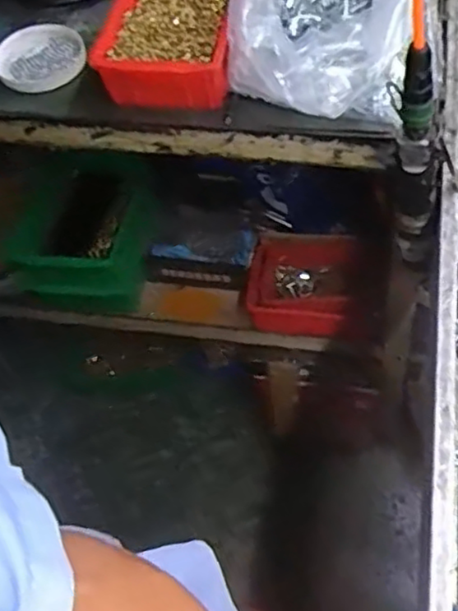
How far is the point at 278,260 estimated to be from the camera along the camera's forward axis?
3.304ft

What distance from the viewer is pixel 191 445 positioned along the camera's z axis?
4.287ft

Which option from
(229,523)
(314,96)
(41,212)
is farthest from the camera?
(229,523)

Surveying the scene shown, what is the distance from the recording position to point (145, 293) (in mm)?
1073

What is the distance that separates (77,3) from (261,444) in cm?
83.6

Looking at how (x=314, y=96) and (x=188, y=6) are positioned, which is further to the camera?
(x=188, y=6)

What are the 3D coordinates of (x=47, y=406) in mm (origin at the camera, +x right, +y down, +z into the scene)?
(-346, 193, 1292)

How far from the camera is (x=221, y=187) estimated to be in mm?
1049

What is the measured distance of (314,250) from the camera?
99.6cm

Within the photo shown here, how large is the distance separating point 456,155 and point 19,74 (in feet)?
1.579

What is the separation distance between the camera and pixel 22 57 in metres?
0.755

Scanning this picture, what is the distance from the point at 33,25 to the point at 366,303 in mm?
546

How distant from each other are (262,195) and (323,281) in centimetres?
16.9

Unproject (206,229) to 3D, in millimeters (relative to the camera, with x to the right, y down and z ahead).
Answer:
(-34, -120, 1044)

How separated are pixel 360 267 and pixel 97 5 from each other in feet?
1.560

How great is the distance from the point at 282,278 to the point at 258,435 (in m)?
0.418

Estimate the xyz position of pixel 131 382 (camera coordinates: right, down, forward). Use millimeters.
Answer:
(-197, 158, 1366)

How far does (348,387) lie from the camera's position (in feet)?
3.405

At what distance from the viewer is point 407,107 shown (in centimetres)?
53.7

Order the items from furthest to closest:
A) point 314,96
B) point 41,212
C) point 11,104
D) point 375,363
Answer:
point 41,212 > point 375,363 > point 11,104 > point 314,96

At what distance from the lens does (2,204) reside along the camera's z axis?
3.531ft

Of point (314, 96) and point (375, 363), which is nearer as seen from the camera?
point (314, 96)

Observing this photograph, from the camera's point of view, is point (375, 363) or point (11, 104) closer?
point (11, 104)
